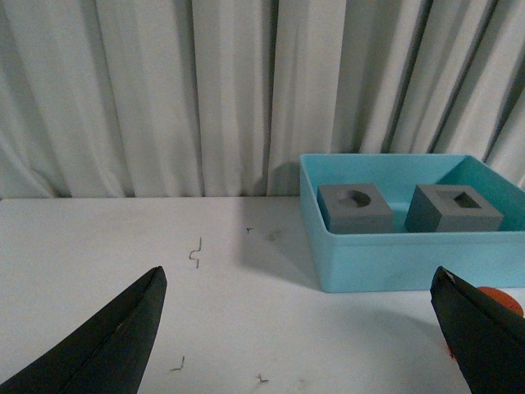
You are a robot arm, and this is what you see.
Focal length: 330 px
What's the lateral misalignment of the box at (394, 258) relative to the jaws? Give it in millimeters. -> right: 154 millimeters
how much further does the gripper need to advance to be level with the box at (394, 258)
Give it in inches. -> approximately 9.3 inches
